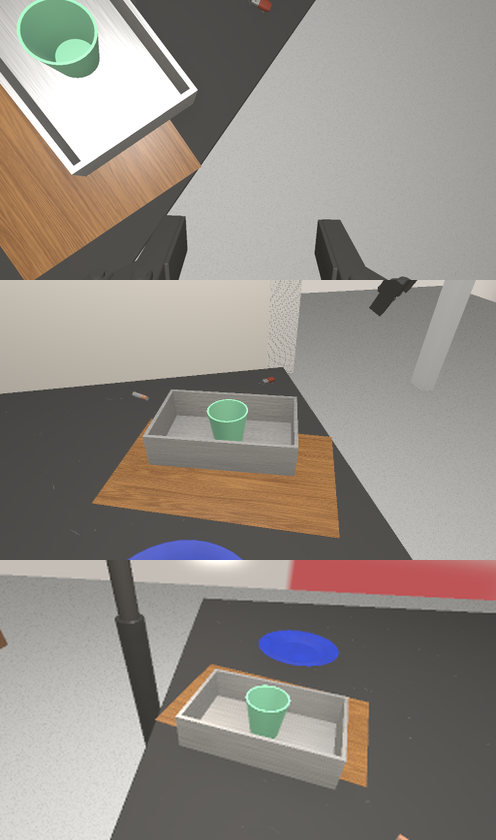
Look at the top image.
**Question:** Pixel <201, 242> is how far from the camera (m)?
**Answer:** 1.305 meters

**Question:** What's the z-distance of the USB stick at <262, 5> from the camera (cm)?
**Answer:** 48.1 centimeters

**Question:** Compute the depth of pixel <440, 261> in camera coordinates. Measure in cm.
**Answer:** 156.9 centimeters

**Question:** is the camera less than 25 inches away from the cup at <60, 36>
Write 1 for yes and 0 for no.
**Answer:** 1

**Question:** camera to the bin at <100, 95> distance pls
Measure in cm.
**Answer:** 41.3 centimeters

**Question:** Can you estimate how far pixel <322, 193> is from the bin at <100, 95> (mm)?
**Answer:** 1215 millimeters

